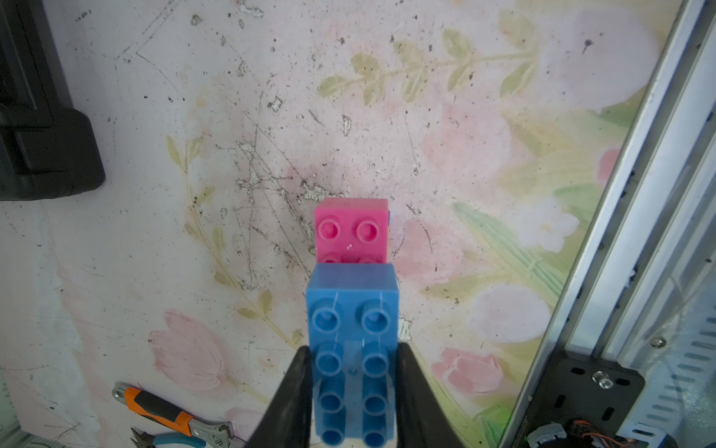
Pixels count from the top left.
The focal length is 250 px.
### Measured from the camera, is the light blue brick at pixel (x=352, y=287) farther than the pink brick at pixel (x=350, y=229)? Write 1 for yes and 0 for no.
0

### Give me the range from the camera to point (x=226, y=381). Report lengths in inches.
12.3 in.

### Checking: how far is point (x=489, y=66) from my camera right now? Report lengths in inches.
7.1 in.

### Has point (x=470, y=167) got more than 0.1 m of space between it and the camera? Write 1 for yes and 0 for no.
1

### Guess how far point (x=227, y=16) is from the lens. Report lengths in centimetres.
20.1 cm.

